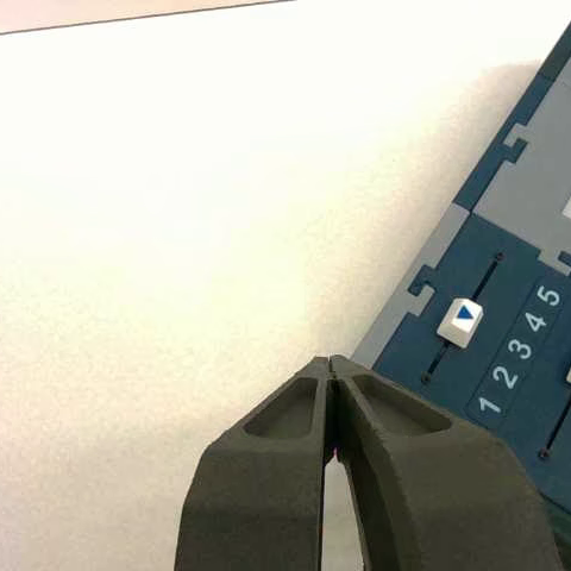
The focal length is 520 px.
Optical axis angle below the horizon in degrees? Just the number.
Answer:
68
